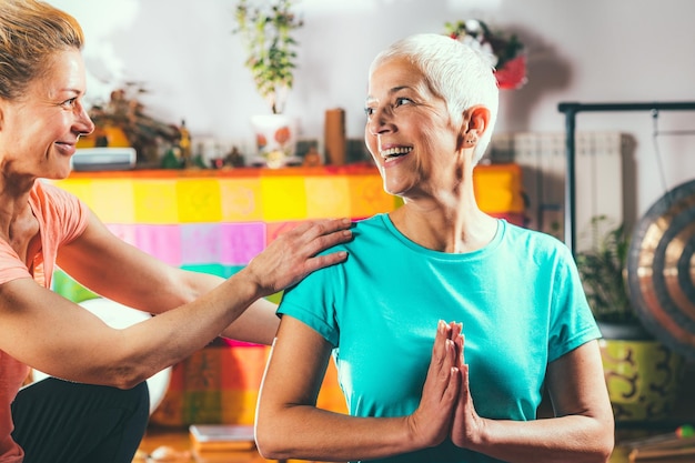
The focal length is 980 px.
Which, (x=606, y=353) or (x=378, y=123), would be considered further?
(x=606, y=353)

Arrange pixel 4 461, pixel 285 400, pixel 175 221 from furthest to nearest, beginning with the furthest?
pixel 175 221
pixel 4 461
pixel 285 400

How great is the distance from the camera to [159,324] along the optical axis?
156 centimetres

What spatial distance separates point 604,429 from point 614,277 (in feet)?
8.06

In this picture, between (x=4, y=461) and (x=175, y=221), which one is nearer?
(x=4, y=461)

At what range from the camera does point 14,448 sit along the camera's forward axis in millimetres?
1727

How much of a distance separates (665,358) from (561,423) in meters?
2.33

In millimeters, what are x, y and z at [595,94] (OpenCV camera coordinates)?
(1032, -568, 4094)

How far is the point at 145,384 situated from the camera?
1898mm

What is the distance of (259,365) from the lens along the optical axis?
3471mm

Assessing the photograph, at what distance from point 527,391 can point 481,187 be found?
2.20 m

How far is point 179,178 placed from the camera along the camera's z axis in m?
3.48

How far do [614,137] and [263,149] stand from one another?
1451 millimetres

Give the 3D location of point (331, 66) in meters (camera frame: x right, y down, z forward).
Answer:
(-0.07, -0.68, 4.05)

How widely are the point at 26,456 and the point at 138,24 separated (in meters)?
2.61

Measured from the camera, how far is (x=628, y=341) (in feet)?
11.4

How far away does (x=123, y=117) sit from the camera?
3.86m

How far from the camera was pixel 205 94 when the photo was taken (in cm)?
407

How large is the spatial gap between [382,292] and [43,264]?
2.39 ft

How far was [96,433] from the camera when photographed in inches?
71.9

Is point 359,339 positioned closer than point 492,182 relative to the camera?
Yes

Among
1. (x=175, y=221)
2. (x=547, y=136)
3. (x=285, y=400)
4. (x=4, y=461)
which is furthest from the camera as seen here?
(x=547, y=136)

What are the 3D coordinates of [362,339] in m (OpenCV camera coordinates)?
(0.02, 0.15, 1.34)
